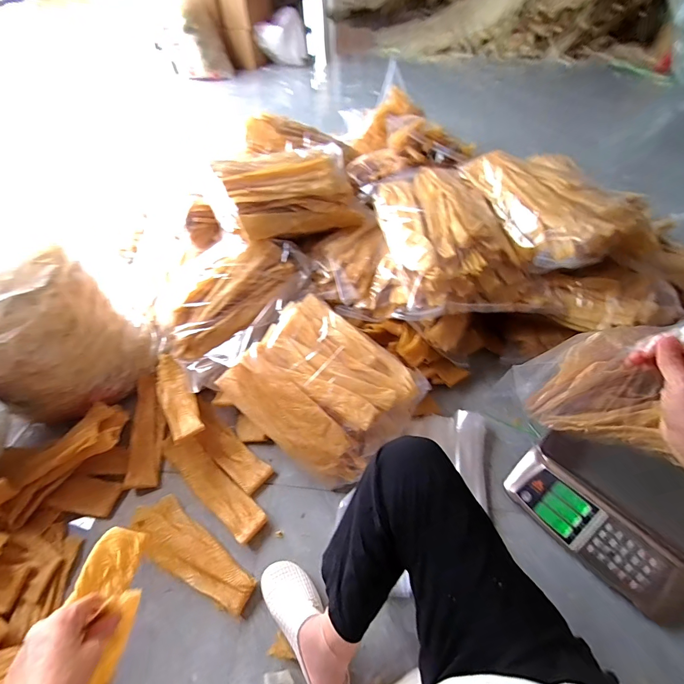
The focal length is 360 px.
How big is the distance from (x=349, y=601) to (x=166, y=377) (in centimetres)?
71.7

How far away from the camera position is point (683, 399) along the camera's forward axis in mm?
332

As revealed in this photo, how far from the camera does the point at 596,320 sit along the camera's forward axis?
0.87 m

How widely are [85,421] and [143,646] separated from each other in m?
0.50

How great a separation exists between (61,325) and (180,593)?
0.64 metres

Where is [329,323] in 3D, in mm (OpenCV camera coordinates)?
(-32, -47, 894)

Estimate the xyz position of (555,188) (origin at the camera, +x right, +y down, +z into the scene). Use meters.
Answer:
(0.517, -0.371, 0.862)

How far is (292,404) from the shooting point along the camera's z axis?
782mm

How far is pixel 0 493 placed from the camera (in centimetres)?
76.4

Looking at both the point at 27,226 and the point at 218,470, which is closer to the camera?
the point at 218,470

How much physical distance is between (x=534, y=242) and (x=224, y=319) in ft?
2.63

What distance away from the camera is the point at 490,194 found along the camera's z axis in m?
0.94

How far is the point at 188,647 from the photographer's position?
675 millimetres

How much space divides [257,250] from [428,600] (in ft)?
2.78

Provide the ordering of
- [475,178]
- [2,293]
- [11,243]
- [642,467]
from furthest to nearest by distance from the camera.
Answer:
[11,243]
[475,178]
[2,293]
[642,467]

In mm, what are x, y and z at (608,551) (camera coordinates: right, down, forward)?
(525, 414, 702)

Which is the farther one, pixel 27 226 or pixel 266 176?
pixel 27 226

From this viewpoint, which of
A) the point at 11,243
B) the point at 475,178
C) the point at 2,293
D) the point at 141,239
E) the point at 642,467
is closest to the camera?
the point at 642,467

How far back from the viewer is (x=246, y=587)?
2.336ft

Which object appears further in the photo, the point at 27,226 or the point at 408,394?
the point at 27,226

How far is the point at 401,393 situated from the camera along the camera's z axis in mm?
789

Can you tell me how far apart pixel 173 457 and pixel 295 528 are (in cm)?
35.6

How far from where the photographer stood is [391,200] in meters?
1.01
